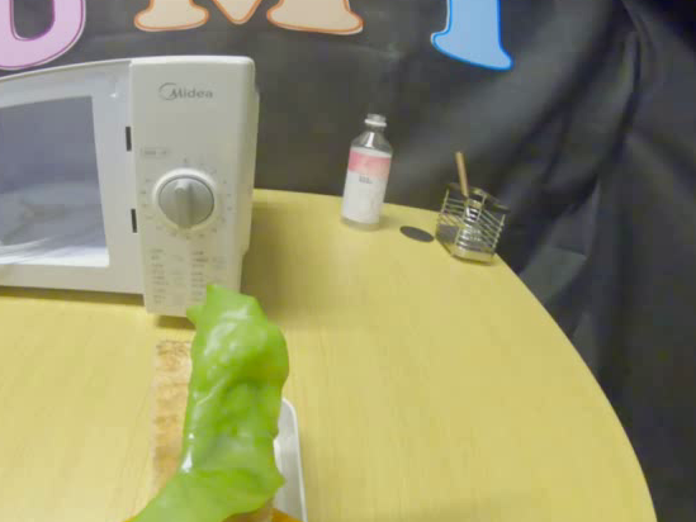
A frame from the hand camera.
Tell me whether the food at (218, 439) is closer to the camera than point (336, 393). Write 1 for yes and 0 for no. 1
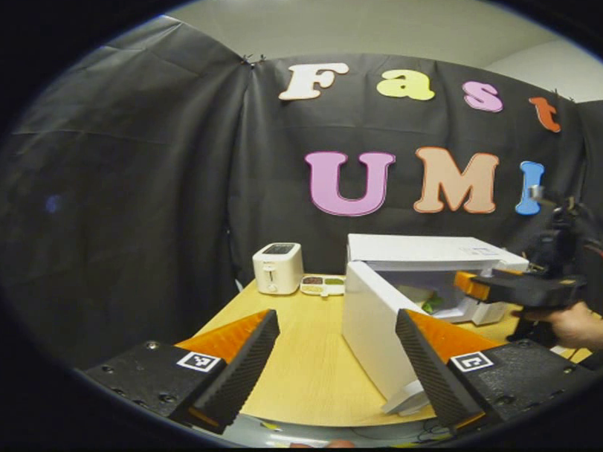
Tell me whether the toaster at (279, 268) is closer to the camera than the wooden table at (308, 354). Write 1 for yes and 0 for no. 0
